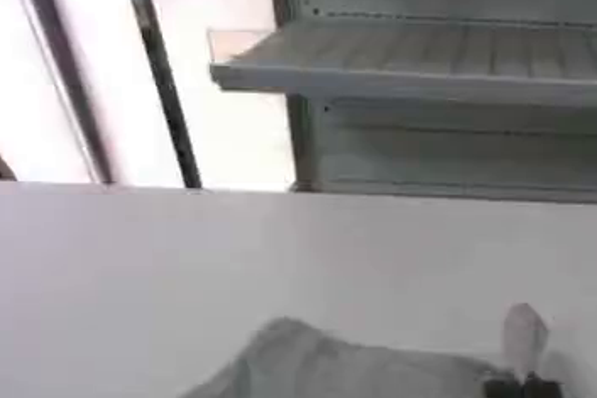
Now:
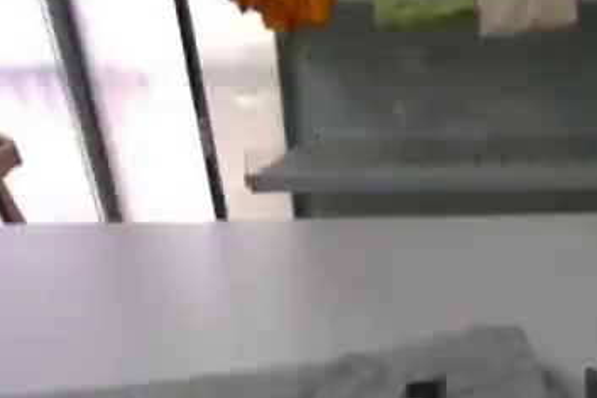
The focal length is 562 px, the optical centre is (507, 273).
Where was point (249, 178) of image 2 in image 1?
[216, 72]
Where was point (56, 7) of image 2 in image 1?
out of view
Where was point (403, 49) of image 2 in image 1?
out of view
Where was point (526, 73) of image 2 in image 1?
out of view
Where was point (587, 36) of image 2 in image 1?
out of view
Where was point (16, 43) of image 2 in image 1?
out of view
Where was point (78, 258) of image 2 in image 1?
out of view
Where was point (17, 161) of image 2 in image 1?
out of view
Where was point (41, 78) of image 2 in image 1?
out of view
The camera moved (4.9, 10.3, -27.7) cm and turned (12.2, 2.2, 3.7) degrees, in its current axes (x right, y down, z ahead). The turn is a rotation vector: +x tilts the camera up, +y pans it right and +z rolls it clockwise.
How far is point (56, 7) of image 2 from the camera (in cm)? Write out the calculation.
Match in image 1: out of view, so can't triangulate
Estimated depth ≈ 158.0 cm
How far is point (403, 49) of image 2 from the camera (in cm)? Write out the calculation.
Match in image 1: out of view, so can't triangulate
Estimated depth ≈ 142.3 cm
